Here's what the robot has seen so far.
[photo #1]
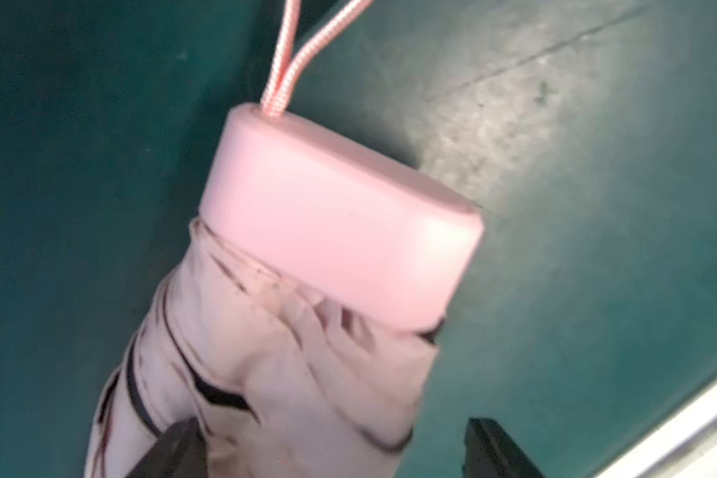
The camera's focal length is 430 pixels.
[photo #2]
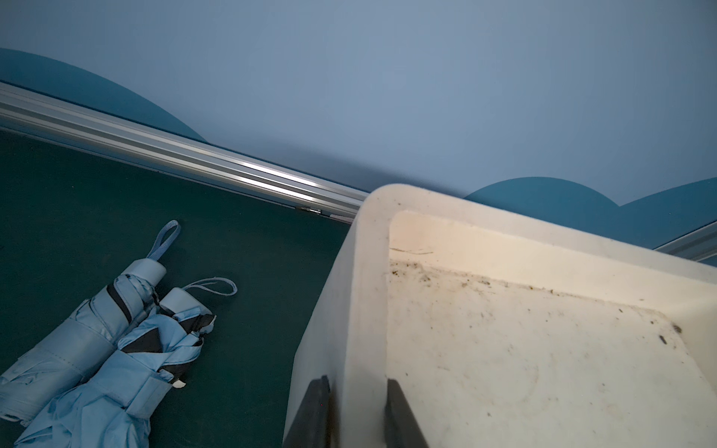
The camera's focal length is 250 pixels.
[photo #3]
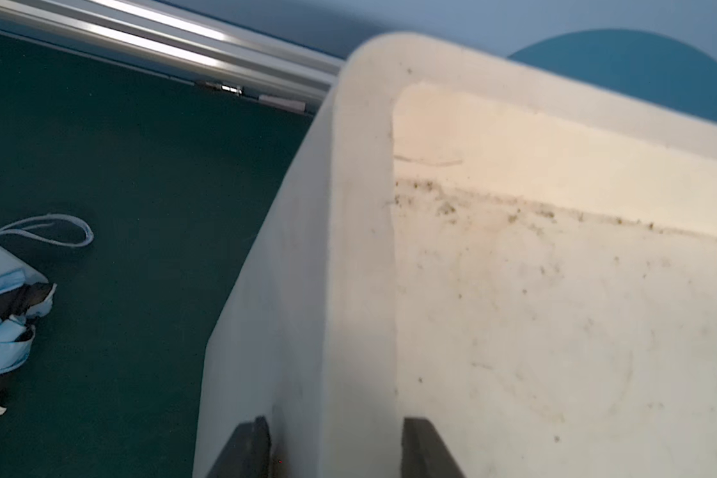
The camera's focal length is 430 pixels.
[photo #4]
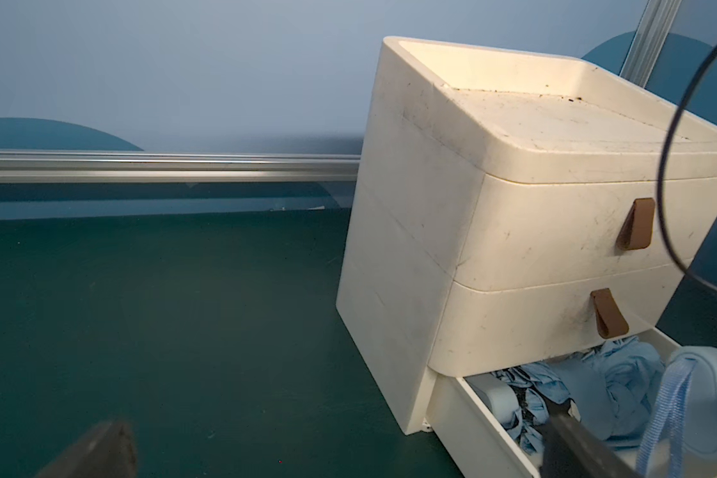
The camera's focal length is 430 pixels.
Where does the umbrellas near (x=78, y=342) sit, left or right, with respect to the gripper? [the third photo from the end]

left

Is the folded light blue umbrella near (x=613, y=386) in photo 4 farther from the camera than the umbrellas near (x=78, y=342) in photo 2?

yes

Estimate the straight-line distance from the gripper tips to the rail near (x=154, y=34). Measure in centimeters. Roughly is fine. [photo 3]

33

